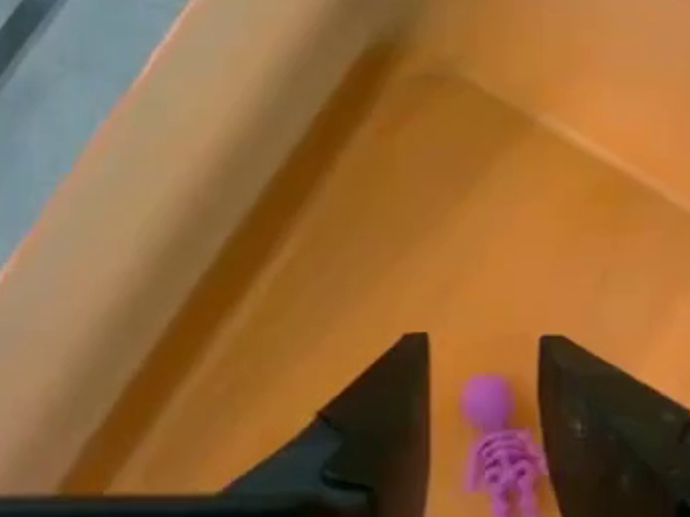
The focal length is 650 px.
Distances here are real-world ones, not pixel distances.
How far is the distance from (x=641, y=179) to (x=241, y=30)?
0.10m

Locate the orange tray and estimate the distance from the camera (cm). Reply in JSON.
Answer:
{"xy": [661, 146], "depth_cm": 12.9}

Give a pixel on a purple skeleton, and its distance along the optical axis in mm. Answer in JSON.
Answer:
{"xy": [502, 460], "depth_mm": 138}

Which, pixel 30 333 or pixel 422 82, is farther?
pixel 422 82

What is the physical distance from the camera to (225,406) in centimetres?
17.2

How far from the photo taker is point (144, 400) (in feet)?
0.57

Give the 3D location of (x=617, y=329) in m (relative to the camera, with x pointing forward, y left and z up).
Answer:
(0.145, -0.064, -0.017)

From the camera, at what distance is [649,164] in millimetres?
141

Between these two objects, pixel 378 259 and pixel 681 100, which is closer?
pixel 681 100

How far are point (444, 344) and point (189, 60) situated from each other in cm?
8.5

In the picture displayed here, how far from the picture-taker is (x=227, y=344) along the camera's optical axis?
0.17 meters

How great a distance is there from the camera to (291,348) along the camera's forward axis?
16.9 cm

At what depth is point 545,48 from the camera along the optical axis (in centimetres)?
12.7

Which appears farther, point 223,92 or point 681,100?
point 223,92

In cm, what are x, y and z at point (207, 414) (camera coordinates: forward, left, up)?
(17.3, 3.5, -4.1)

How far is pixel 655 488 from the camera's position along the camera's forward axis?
6.0 centimetres

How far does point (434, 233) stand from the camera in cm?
16.2

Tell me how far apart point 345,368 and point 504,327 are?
0.04 meters

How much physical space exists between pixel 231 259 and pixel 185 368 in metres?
0.03
